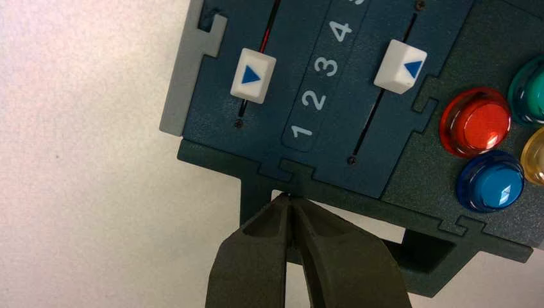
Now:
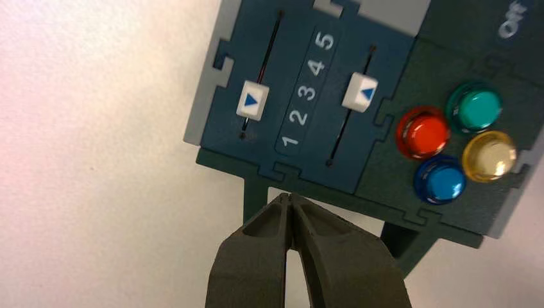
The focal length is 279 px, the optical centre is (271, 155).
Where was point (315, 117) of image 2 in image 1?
[336, 100]
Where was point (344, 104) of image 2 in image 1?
[378, 82]
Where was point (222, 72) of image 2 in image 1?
[210, 36]
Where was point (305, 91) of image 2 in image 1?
[324, 64]
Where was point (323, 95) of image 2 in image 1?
[348, 71]
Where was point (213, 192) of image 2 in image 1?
[204, 185]
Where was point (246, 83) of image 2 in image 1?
[244, 51]
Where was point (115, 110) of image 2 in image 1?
[82, 85]
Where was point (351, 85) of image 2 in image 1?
[388, 57]
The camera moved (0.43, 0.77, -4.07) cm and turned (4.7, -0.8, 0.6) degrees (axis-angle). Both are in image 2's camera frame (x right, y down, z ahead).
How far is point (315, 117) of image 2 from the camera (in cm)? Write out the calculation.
Same point in image 1: (336, 100)
Lens distortion: small
With the camera's turn undone = (336, 100) rotated by (-4.7, 0.8, -0.6) degrees = (339, 123)
Parallax in x = 339 - 315 = 24 px
Pixels from centre = 339 - 271 = 68 px
Depth = (focal length * move right - pixels from centre * move ahead) / parallax = (279 * 0.43 - 68 * (-4.07)) / 24 = (119.97 - (-276.76)) / 24 = 396.73 / 24 = 16.5 cm
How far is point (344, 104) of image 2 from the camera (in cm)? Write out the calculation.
Same point in image 1: (378, 82)
Lens distortion: small
With the camera's turn undone = (378, 82) rotated by (-4.7, 0.8, -0.6) degrees = (380, 105)
Parallax in x = 380 - 344 = 36 px
Pixels from centre = 380 - 271 = 109 px
Depth = (focal length * move right - pixels from centre * move ahead) / parallax = (279 * 0.43 - 109 * (-4.07)) / 36 = (119.97 - (-443.63)) / 36 = 563.6 / 36 = 15.7 cm
